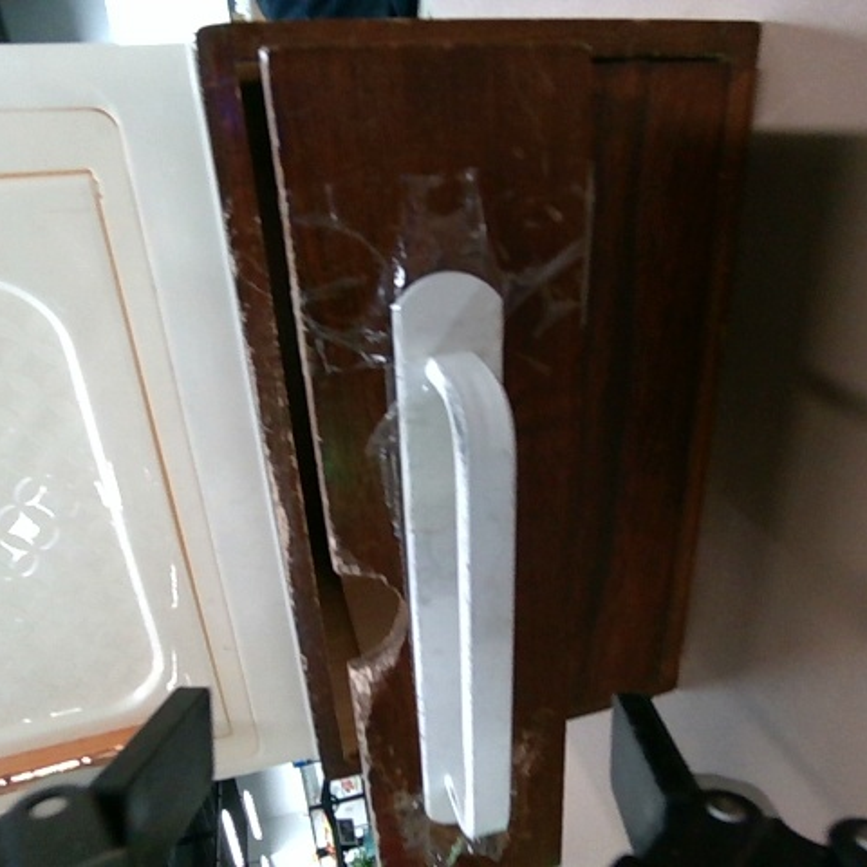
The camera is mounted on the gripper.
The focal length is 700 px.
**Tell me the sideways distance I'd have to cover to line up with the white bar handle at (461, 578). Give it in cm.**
right: 1.3 cm

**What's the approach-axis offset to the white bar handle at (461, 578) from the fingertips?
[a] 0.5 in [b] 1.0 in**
[b]

